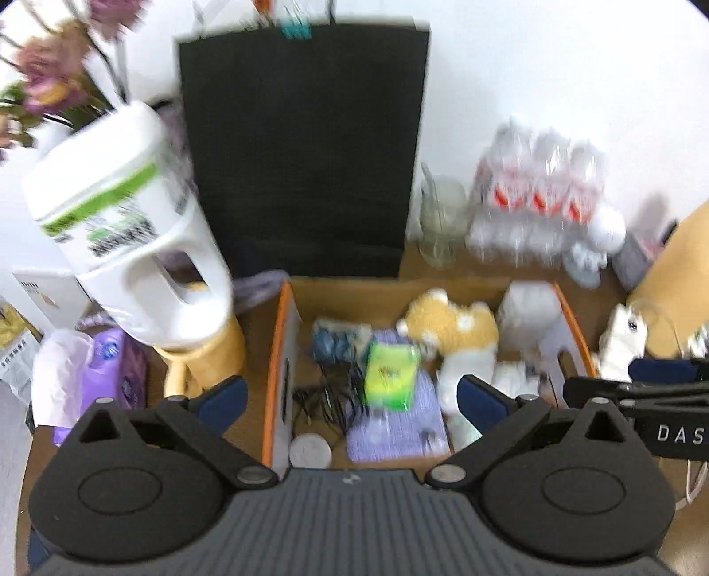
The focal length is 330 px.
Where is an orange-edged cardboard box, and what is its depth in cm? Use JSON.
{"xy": [276, 368], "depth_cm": 28.3}
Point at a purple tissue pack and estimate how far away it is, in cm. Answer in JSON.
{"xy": [110, 368], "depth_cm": 27.0}
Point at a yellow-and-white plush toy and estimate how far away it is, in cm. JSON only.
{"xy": [456, 328], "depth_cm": 32.7}
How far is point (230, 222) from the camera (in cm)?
38.6
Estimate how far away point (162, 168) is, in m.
0.18
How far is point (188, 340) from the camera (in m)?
0.28
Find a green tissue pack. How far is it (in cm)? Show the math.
Position in the image: (390, 372)
Endpoints: (386, 410), (396, 343)
Span in pixels = √((396 - 386)² + (410 - 343)²) = 68 px
Actual span ≈ 6.7 cm
Distance from the camera = focal length · actual span / span in pixels = 330 · 6.7 / 68 = 32.5 cm
